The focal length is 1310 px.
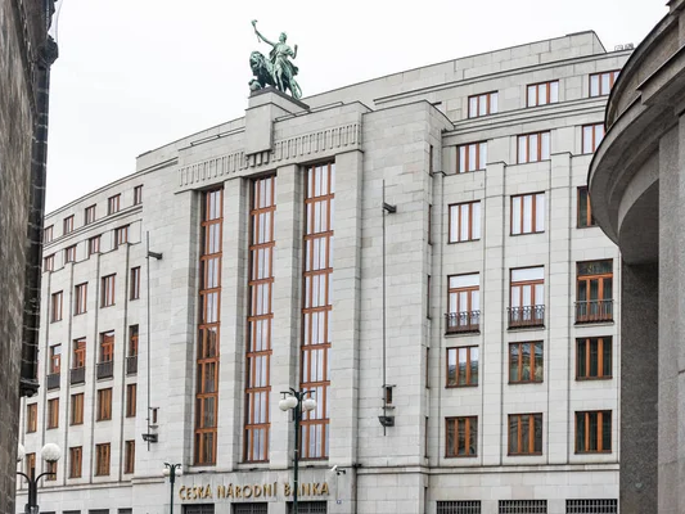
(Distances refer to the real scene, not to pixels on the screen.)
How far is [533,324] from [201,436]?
1848cm

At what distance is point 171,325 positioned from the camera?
6630cm

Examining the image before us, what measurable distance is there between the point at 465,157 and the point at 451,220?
3.17 meters

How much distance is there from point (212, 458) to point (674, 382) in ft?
167

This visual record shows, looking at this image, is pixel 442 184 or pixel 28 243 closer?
pixel 28 243

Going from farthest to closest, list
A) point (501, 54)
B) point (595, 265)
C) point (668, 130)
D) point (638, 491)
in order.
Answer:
1. point (501, 54)
2. point (595, 265)
3. point (638, 491)
4. point (668, 130)

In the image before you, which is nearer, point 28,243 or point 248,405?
point 28,243

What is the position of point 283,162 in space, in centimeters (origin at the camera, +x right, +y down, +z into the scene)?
(-282, -450, 6259)

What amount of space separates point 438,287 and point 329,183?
25.2ft

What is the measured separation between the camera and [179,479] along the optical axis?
64051 millimetres

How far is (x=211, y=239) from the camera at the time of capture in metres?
66.0

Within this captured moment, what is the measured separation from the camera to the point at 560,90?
195ft

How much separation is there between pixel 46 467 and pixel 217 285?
64.0ft

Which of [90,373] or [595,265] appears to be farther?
[90,373]

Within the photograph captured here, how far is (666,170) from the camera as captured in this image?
14.8 metres

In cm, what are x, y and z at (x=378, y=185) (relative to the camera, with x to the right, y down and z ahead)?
(162, -322, 5935)

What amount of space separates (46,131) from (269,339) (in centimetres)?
2901

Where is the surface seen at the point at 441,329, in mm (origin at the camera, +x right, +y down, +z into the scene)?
(4332, 3179, 57538)

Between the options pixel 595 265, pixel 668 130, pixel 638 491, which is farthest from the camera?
pixel 595 265

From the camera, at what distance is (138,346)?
231 feet

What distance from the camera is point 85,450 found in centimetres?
7342

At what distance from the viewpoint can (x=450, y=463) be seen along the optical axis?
56257 millimetres

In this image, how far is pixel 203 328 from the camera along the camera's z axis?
2566 inches
